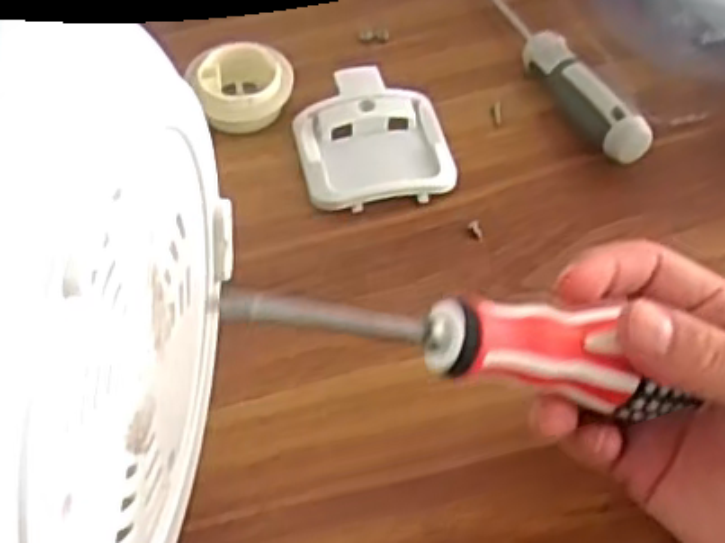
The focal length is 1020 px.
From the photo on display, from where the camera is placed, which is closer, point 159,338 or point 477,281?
point 159,338

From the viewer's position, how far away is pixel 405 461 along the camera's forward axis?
1.300 feet

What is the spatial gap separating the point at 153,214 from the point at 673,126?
0.34 metres

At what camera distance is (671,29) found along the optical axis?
22.21 inches

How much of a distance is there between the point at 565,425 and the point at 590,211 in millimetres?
189

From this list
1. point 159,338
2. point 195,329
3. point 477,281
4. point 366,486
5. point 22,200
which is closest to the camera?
point 22,200

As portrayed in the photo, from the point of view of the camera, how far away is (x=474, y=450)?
0.40 m

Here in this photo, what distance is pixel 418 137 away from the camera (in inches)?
19.92

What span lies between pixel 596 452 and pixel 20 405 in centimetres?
19.7

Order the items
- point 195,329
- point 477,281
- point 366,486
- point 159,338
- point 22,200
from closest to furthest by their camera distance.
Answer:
point 22,200 < point 159,338 < point 195,329 < point 366,486 < point 477,281

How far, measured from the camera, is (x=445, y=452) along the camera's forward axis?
0.40m

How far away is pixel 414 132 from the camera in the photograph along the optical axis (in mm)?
510

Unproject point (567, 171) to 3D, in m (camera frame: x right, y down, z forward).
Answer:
(0.102, -0.050, 0.510)

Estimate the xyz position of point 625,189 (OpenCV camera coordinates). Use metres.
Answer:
(0.130, -0.041, 0.509)

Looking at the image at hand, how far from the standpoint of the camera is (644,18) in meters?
0.57

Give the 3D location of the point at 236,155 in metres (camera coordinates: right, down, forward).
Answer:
(-0.063, -0.058, 0.508)

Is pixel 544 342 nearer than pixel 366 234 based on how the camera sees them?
Yes

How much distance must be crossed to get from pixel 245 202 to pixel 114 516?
0.759ft

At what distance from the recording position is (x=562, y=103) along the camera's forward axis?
51.7 centimetres

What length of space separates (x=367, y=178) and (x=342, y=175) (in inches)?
0.48

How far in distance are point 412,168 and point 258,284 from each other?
99mm

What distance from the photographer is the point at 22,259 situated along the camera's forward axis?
0.691 ft

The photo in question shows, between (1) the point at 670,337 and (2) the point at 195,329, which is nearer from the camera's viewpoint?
(1) the point at 670,337
